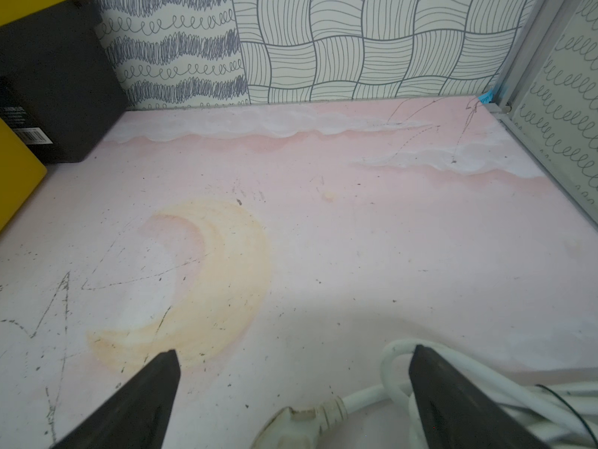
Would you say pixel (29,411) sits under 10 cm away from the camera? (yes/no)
No
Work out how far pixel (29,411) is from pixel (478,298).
30.3 cm
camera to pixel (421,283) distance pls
Close to 19.4 cm.
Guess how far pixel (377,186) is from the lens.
Roughly 26.1 cm from the viewpoint.
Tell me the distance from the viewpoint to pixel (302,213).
Its depth is about 24.2 cm.
